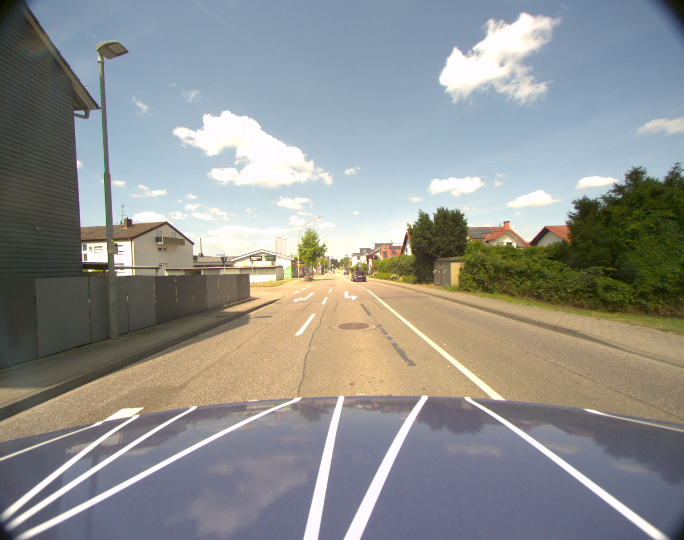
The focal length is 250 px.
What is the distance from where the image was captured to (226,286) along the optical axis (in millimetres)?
11291

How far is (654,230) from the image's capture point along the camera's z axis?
12.7m

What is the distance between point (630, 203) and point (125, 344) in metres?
23.3

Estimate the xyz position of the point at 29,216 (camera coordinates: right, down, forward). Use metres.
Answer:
(-8.36, -1.42, 6.61)

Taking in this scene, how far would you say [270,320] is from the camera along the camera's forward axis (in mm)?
8998

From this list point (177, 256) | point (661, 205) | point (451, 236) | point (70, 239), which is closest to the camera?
point (70, 239)

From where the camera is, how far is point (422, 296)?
48.3 ft

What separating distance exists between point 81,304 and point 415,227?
21.0 meters

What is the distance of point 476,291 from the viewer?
14.1 metres

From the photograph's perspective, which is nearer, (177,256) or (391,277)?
(391,277)

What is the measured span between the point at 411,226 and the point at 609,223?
12057 mm

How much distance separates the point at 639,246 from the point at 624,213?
194 centimetres

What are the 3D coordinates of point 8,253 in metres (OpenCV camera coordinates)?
(-8.37, -0.42, 6.19)

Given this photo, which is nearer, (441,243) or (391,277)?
(441,243)

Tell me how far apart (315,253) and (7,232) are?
34.7 meters

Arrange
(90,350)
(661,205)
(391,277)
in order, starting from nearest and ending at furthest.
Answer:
(90,350) < (661,205) < (391,277)

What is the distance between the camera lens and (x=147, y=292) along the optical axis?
683 cm

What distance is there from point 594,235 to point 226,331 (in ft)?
64.0

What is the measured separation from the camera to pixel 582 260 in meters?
14.2

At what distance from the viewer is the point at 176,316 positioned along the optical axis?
26.1ft

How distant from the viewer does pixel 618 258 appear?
42.0ft

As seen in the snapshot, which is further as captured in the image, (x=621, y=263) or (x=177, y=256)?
(x=177, y=256)

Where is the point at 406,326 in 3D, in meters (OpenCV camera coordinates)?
(1.99, 1.72, 7.54)
